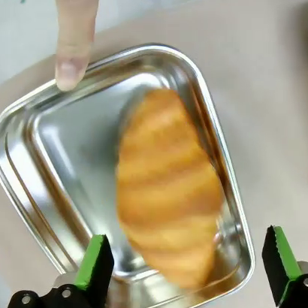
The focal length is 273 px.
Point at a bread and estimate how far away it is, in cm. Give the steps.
Pixel: (165, 188)
Opposite edges: (117, 190), (222, 188)
Size in pixels = √((222 - 117)² + (190 - 188)²) = 105 px
Actual size ≈ 6.4 cm
Depth = focal length × actual size / size in pixels = 273 × 6.4 / 105 = 16.6 cm
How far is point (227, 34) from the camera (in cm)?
18.0
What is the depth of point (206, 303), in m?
0.190
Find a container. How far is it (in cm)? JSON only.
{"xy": [25, 152], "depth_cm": 17.3}
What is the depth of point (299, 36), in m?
0.187
